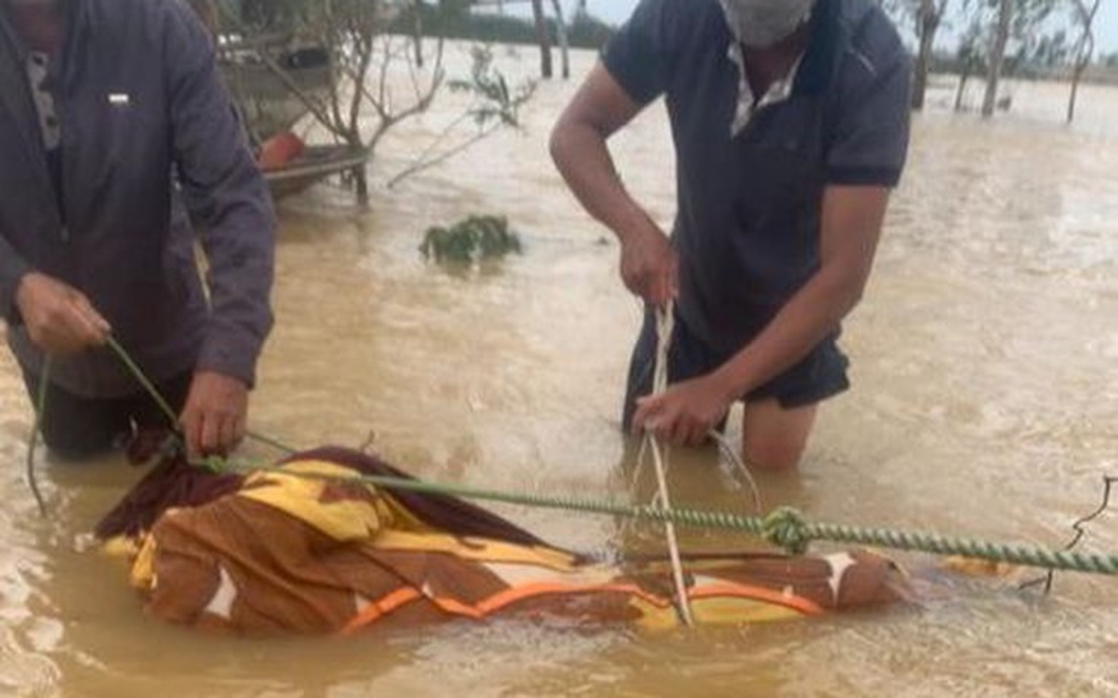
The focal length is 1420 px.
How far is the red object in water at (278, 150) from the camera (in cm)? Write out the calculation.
Edges: (258, 163), (300, 137)
Physical size ≈ 28.2 cm
Size in the image = √((300 - 258)² + (163 - 137)²) = 49 px
Depth = focal length · physical size / size in the image = 1420 · 28.2 / 49 = 817.2 cm
